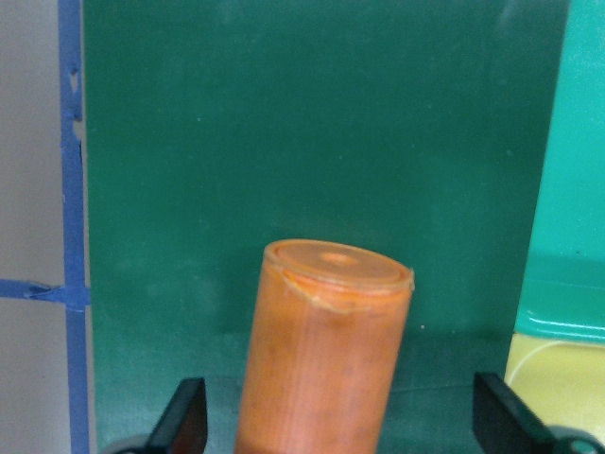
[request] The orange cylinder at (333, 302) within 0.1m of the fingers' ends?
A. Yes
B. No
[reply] A
